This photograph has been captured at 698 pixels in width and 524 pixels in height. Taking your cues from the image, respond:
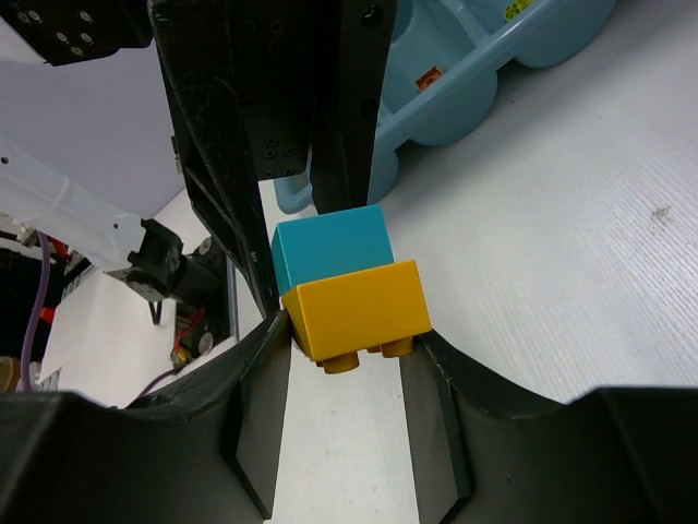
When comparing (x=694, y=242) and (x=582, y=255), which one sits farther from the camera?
(x=582, y=255)

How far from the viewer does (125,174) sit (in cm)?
78.8

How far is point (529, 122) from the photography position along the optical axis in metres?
0.41

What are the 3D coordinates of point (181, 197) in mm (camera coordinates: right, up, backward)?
(-317, 122, -830)

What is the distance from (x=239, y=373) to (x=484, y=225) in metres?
0.35

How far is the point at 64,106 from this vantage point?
66.8 centimetres

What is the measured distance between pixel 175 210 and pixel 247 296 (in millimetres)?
350

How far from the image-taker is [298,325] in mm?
120

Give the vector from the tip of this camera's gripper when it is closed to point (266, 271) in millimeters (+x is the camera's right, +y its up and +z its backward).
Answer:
(-31, 16, -19)

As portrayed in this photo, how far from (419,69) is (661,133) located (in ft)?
0.97

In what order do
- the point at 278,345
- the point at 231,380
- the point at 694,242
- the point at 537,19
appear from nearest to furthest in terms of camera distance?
the point at 231,380 < the point at 278,345 < the point at 694,242 < the point at 537,19

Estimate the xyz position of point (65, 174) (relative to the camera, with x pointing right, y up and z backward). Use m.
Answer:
(-0.497, 0.153, -0.756)

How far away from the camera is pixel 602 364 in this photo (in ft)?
0.96

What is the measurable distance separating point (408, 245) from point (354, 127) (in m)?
0.28

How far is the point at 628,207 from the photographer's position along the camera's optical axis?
0.33 metres

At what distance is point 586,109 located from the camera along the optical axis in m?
0.38

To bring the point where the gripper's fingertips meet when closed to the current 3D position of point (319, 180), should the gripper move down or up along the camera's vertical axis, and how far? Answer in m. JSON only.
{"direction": "up", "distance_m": 0.059}

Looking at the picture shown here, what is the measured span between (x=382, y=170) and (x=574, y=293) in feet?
0.71

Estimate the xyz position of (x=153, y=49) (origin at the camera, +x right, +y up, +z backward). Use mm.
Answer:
(-288, 316, -639)

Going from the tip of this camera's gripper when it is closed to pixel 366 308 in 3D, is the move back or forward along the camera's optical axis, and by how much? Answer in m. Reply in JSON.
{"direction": "back", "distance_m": 0.040}

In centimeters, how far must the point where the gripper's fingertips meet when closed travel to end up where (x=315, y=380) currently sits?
31.2

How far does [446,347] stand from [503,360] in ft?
0.83

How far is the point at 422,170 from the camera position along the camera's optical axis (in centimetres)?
47.3

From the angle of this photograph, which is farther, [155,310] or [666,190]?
[155,310]

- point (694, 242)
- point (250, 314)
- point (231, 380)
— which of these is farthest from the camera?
point (250, 314)

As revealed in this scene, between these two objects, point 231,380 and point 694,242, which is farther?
point 694,242

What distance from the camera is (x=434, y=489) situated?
0.08 m
